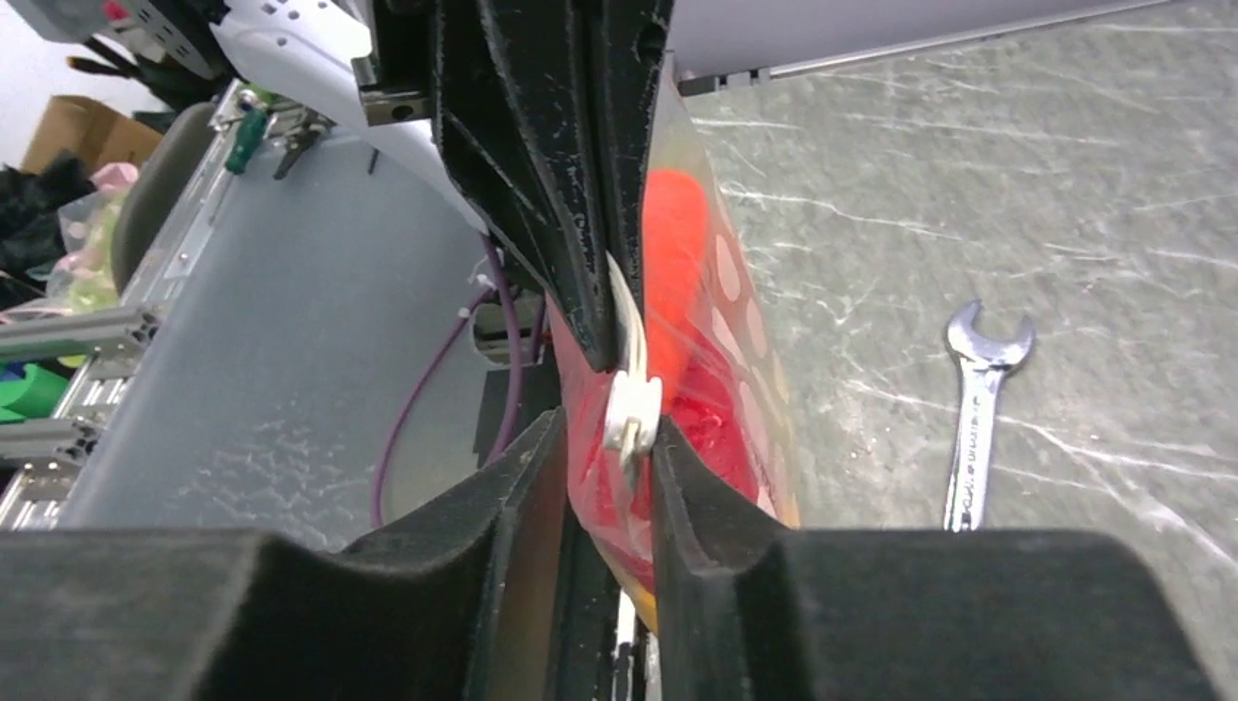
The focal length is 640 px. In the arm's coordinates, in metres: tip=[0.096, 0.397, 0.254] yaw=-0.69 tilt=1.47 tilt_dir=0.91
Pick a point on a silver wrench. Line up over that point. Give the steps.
Silver wrench: pixel (990, 358)
Spot straight below the gripper: (740, 623)
Error right in the picture ≈ 0.162 m
Error up in the picture ≈ 0.136 m
Picture right, in the arm's axes = (cos(yaw), sin(yaw)) = (cos(-0.69), sin(-0.69)) = (0.771, -0.637)
Picture up, in the arm's axes = (-sin(yaw), cos(yaw)) = (0.637, 0.771)
Move = error right × picture right + error up × picture up = 0.162 × (0.771, -0.637) + 0.136 × (0.637, 0.771) = (0.212, 0.002) m
Target = tip + move = (0.096, 0.397) + (0.212, 0.002) = (0.308, 0.399) m
Distance to move = √(0.212² + 0.002²) = 0.212 m
Lined up before the move (within 0.02 m)? 0.212 ≥ 0.02, so no
